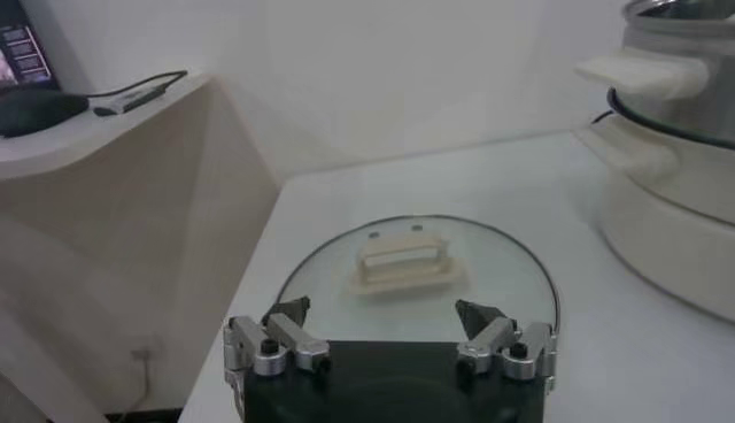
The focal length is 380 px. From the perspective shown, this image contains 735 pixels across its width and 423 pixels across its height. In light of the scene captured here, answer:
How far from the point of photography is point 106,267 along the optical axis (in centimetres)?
84.1

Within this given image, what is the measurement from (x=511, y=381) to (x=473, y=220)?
1.141 ft

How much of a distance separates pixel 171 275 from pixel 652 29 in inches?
35.82

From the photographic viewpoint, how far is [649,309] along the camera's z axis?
320 mm

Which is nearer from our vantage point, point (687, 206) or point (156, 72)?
point (687, 206)

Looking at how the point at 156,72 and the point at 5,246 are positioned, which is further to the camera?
the point at 5,246

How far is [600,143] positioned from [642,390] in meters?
0.192

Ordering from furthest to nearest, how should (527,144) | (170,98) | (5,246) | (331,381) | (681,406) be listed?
(5,246) > (527,144) > (170,98) > (681,406) > (331,381)

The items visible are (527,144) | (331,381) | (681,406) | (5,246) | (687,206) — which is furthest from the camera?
(5,246)

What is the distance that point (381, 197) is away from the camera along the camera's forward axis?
1.871 feet

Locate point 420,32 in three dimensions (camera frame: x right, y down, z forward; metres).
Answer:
(0.078, -0.273, 0.570)

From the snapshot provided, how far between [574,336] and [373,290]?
0.177 m

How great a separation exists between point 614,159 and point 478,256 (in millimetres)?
168

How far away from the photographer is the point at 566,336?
316 mm

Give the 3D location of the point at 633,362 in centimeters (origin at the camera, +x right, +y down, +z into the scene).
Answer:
(20.2, 11.4, 28.6)

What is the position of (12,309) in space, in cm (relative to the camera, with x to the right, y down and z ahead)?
(-88.3, 23.7, 92.5)

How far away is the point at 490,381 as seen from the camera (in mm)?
140

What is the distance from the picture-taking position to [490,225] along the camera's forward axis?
0.460 metres

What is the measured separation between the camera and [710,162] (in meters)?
0.252

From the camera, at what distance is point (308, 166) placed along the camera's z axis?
0.695m

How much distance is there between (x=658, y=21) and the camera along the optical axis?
0.857 feet

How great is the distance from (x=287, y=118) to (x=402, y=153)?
209 millimetres

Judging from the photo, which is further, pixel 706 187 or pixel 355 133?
pixel 355 133
